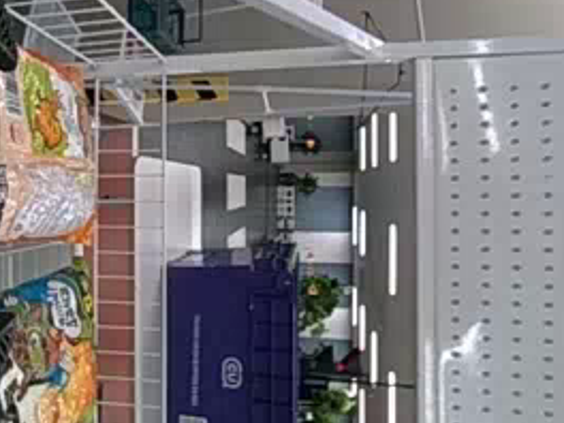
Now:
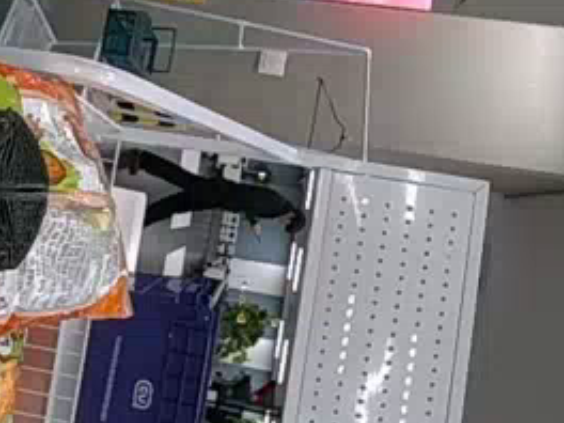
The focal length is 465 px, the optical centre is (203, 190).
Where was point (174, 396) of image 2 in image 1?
[265, 370]
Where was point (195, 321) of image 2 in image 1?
[275, 288]
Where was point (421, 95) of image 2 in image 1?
[482, 12]
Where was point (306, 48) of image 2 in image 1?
out of view
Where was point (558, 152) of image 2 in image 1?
out of view
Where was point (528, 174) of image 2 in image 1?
out of view
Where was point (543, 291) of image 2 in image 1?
out of view
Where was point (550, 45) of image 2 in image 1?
out of view
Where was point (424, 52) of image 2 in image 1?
out of view
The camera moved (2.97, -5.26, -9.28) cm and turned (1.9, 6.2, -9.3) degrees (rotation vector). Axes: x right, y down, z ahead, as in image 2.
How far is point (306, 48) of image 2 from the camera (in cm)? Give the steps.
Same point in image 1: out of view, so can't triangulate
Estimated depth: about 221.5 cm
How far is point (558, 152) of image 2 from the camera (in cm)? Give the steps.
Same point in image 1: out of view, so can't triangulate
Estimated depth: about 203.0 cm
